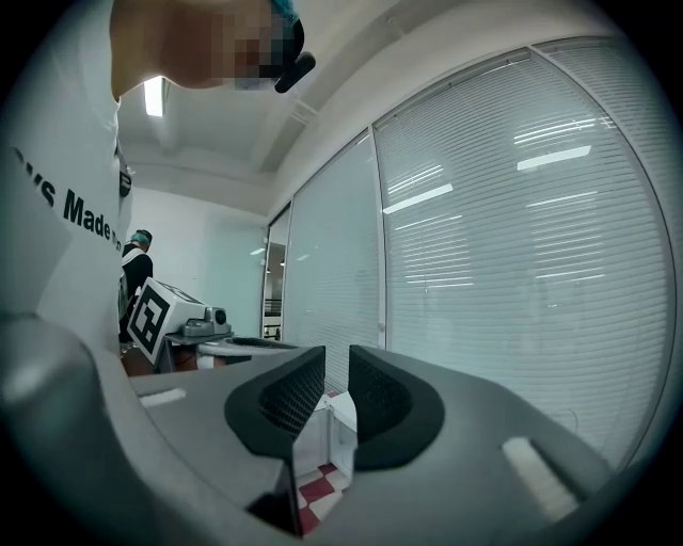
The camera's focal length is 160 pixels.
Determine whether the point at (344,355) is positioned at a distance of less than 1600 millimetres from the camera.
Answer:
Yes
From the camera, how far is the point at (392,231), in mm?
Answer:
703 millimetres
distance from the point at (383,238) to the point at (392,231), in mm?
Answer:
50 millimetres
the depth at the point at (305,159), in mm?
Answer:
1666 millimetres
